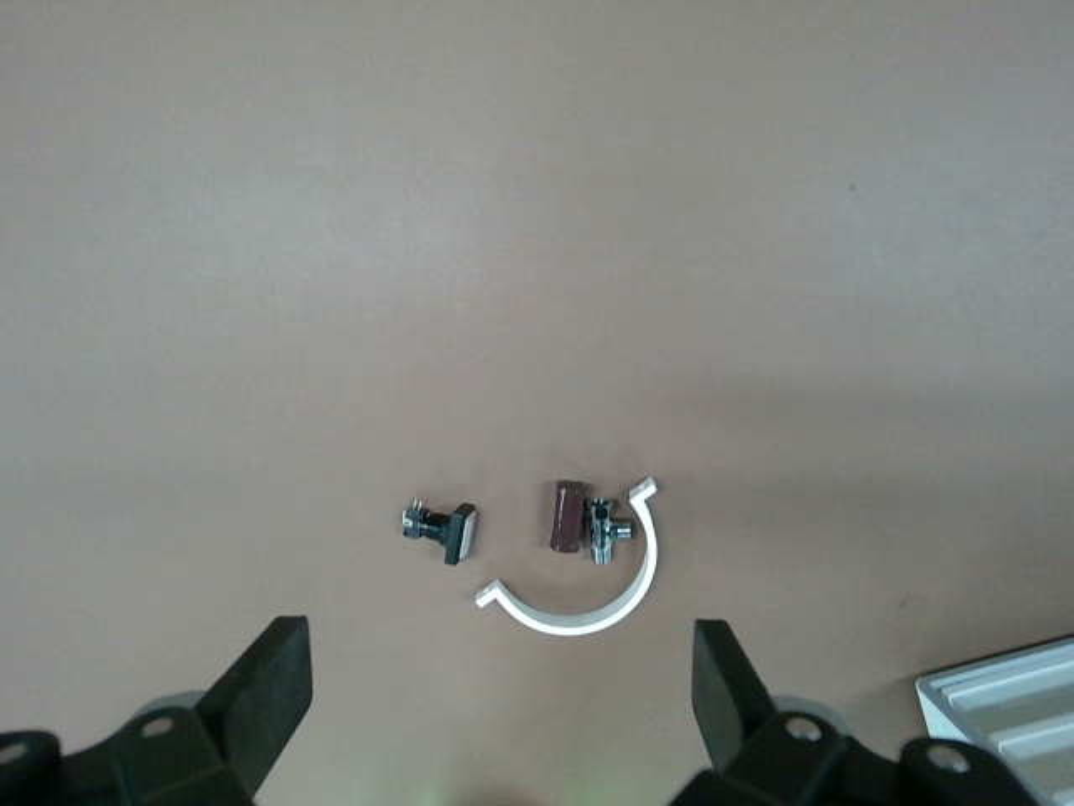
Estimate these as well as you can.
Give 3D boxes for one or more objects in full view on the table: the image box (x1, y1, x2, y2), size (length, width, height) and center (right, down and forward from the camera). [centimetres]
- metal valve fitting: [587, 499, 633, 564]; [5.4, 3.8, 1.8]; [6.7, 11.6, 59.8] cm

